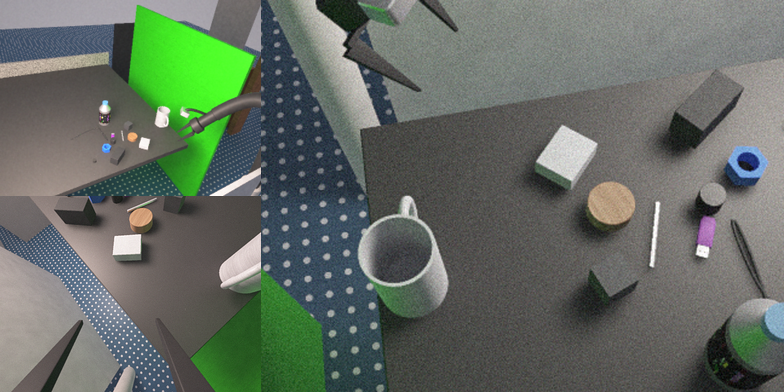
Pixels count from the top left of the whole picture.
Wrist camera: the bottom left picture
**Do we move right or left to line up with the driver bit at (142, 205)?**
I'm going with right.

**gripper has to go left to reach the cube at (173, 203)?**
no

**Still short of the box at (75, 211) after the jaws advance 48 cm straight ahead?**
no

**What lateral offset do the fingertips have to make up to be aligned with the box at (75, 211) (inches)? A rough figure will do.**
4 in left or so.

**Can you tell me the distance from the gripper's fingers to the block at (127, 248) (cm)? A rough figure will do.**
The block at (127, 248) is 16 cm away.

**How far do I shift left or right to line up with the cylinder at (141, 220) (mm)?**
40 mm right, roughly.

